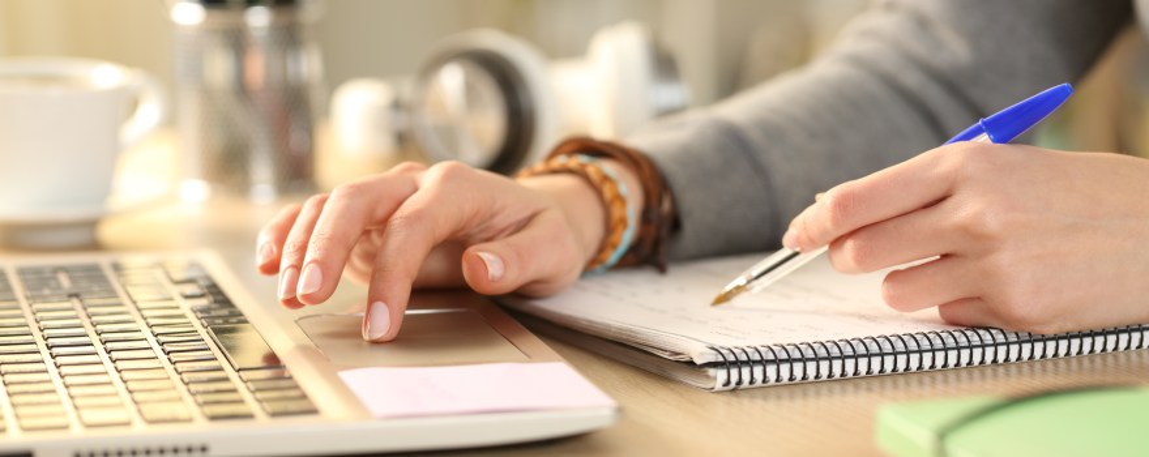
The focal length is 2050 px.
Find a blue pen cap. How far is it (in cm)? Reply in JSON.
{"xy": [1017, 116], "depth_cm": 71.1}
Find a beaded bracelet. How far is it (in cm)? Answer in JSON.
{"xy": [652, 197], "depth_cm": 86.2}
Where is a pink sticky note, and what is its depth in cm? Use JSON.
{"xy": [470, 388], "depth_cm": 61.7}
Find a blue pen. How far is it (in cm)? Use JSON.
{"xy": [977, 133], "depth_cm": 72.8}
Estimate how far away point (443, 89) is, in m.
1.153
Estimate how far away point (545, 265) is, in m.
0.760
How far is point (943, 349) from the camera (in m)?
0.684
